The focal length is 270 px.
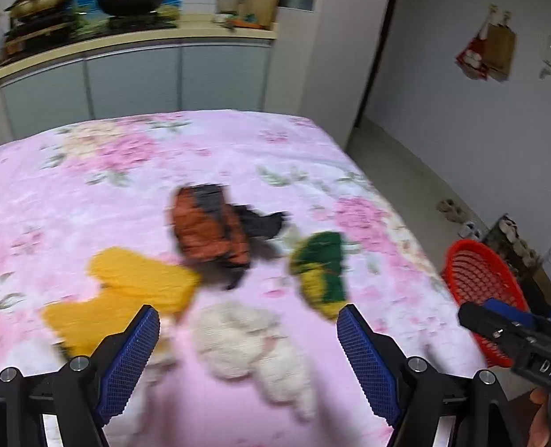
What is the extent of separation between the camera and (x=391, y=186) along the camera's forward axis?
171.1 centimetres

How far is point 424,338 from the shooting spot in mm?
201

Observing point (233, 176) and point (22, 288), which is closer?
point (22, 288)

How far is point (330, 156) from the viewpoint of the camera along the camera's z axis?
0.384m

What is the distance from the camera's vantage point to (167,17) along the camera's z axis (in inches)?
41.09

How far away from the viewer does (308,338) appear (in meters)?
0.189

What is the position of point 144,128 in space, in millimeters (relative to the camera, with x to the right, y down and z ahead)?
(-182, -139, 340)

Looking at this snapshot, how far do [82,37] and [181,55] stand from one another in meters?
0.440

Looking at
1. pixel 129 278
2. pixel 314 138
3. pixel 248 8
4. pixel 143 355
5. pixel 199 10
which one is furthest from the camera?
pixel 199 10

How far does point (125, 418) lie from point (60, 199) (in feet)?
0.770

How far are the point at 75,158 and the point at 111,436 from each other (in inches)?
12.44

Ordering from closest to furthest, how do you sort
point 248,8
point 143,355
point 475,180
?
point 143,355
point 248,8
point 475,180

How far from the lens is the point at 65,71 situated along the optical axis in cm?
63.9

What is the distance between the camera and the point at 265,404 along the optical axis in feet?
0.486

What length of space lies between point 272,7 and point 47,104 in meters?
0.952

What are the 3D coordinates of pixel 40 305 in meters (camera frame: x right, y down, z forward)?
(-0.186, 0.064, 0.150)

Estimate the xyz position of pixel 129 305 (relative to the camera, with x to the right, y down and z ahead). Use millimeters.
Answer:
(-92, 52, 151)

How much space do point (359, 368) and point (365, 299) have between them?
5.63 inches

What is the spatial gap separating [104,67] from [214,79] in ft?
1.459

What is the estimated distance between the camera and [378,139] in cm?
224.2

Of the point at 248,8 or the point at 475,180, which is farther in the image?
the point at 475,180

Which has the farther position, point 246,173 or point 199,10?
point 199,10

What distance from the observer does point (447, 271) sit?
292 mm
